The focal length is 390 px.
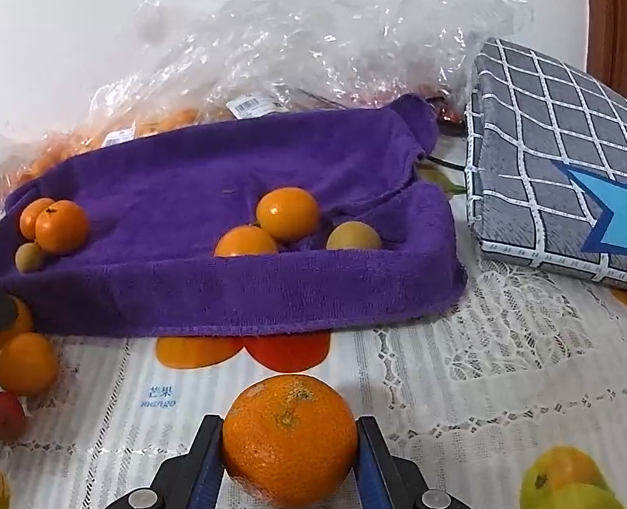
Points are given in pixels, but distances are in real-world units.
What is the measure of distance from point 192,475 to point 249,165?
10.55 inches

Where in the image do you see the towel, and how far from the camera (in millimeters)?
(219,203), 263 millimeters

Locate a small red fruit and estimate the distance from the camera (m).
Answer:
[4, 415], 0.123 m

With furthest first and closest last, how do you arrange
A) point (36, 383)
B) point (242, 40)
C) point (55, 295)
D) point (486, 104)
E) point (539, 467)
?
point (242, 40)
point (486, 104)
point (55, 295)
point (36, 383)
point (539, 467)

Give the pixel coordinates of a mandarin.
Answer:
(288, 439)

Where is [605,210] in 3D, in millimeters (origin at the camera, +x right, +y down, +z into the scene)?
(188, -39, 196)

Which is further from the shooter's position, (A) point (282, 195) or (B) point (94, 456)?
(A) point (282, 195)

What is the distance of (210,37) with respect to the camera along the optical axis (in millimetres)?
392

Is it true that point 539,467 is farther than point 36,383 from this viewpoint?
No

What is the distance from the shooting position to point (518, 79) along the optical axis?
30.2cm

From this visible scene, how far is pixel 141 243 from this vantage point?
23.6 cm

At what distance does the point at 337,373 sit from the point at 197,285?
2.72 inches

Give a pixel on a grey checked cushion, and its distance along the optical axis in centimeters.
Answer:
(594,178), 22.5 centimeters

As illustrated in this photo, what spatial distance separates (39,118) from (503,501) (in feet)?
2.138

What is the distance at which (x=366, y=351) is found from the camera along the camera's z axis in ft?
0.511

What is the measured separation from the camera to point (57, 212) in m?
0.229

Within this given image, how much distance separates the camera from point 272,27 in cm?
37.2

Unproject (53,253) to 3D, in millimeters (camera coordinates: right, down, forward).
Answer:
(-186, -9, 234)

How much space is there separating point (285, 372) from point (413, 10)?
0.312 meters

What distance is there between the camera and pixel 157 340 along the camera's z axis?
0.172 m

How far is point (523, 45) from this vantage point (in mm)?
373
